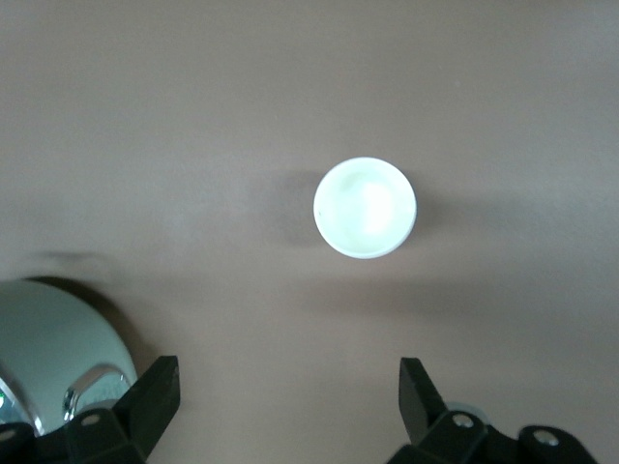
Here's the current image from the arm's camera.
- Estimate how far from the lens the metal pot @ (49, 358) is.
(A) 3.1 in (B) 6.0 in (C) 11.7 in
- C
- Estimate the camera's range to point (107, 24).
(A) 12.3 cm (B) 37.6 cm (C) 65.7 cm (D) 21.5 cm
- B
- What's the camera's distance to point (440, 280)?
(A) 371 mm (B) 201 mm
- A
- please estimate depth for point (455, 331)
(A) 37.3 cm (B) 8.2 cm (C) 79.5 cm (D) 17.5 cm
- A
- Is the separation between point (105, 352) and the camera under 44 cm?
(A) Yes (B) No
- A
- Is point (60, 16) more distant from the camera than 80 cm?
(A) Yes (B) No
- B
